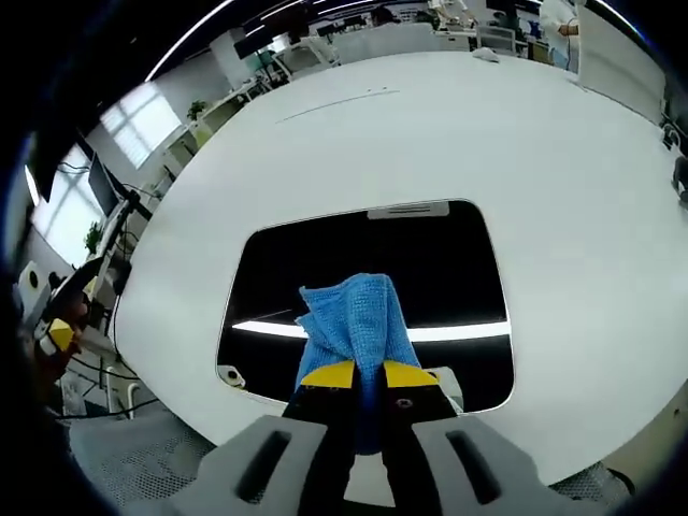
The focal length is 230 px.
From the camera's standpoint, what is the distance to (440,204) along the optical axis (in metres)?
0.178

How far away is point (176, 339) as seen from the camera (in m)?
0.195

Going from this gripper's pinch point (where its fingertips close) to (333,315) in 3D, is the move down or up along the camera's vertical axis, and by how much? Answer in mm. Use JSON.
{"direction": "up", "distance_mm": 26}

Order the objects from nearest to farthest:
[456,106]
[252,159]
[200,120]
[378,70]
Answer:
[456,106] → [252,159] → [378,70] → [200,120]

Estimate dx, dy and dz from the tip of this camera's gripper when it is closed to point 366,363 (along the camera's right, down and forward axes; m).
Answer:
(-0.007, -0.007, -0.029)

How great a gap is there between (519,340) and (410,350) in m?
0.076

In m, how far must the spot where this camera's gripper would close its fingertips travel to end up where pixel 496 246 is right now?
0.117

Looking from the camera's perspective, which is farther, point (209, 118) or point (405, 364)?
point (209, 118)

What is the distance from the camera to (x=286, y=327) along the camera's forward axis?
0.161m

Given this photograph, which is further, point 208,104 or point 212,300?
point 208,104

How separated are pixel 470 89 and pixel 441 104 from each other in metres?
0.122

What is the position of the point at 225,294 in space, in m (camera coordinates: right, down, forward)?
(-0.136, 0.033, 0.203)

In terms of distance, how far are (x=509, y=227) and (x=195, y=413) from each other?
335 millimetres

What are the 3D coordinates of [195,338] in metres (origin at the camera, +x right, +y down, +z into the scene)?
(-0.174, 0.082, 0.187)

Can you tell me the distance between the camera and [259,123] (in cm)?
50.2

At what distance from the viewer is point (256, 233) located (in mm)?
229

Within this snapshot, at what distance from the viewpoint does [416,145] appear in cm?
23.6

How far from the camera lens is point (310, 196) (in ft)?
0.779

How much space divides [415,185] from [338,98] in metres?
0.380

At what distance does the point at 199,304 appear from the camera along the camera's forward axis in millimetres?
209

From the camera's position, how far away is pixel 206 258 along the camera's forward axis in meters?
0.245

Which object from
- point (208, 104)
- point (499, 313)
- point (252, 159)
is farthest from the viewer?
point (208, 104)

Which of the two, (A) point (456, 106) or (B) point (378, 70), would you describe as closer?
(A) point (456, 106)

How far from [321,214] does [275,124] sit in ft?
1.275

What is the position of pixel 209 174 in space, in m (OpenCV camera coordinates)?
(-0.344, -0.203, 0.415)

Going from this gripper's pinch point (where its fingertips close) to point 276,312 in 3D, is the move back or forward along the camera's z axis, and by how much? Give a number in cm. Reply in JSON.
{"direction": "forward", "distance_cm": 4.3}

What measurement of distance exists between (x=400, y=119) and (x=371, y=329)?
304 mm
